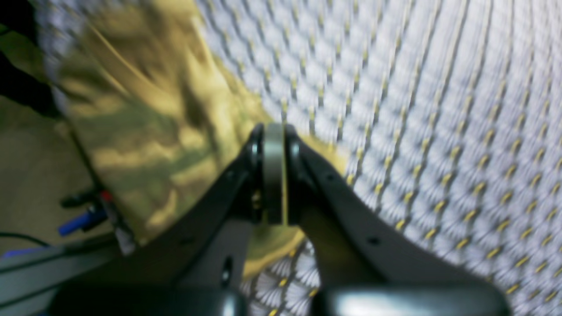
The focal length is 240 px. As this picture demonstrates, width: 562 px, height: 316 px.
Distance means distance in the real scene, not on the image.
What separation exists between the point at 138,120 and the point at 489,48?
346mm

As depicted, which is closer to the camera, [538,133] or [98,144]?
[98,144]

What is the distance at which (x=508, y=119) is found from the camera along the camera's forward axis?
23.6cm

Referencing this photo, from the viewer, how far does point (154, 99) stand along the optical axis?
19.7 cm

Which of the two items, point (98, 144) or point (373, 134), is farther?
point (373, 134)

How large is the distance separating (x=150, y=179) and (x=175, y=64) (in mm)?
96

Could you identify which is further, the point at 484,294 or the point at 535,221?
the point at 535,221

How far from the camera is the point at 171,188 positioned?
193 millimetres

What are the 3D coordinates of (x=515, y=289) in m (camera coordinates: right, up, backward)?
(0.212, -0.118, -0.214)

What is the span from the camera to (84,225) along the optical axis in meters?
0.252

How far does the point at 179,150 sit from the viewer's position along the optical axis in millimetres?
197

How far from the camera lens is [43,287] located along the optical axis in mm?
234

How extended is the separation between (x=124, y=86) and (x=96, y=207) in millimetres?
131

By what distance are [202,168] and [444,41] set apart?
0.271m

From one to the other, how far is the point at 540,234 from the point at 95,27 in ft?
1.386

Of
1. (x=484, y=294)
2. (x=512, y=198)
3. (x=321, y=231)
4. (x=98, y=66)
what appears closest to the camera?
(x=484, y=294)

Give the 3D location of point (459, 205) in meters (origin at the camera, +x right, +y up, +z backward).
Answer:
(0.166, -0.044, -0.223)

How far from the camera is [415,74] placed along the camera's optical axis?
24.0cm

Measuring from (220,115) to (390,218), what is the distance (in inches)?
7.02

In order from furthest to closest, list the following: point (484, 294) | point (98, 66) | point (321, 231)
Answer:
point (98, 66)
point (321, 231)
point (484, 294)

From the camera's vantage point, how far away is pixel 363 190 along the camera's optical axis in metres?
0.226

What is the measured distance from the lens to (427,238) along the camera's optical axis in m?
0.221

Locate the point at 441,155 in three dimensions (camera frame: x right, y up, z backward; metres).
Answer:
(0.153, 0.003, -0.228)
